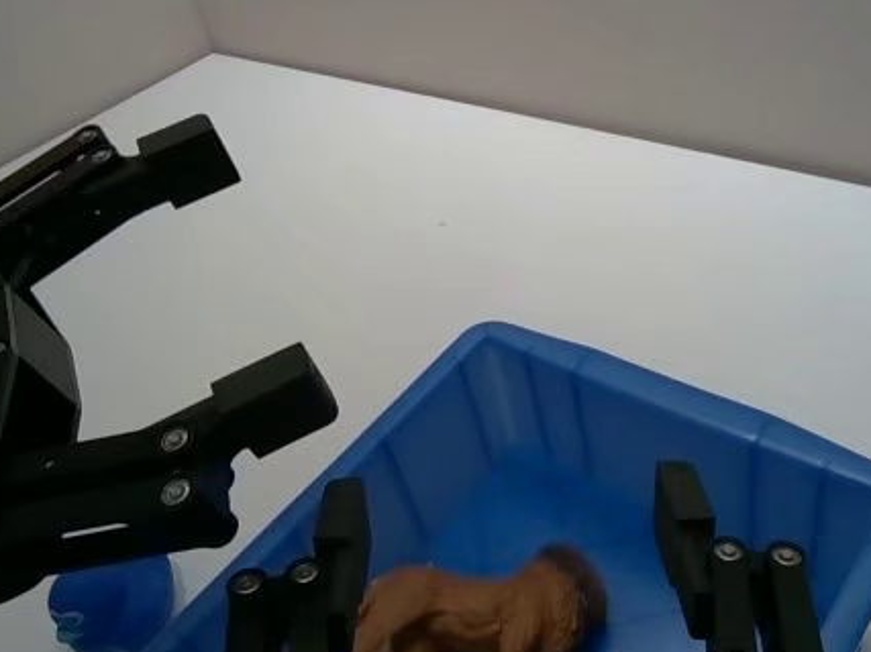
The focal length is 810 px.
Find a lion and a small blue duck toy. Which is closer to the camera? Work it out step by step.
Lion: at (482, 608), depth ≈ 27.1 cm
Small blue duck toy: at (115, 604), depth ≈ 31.6 cm
Compare the depths: 27.1 < 31.6
Closer: lion
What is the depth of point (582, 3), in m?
0.53
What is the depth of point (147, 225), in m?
0.60
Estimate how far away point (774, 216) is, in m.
0.47
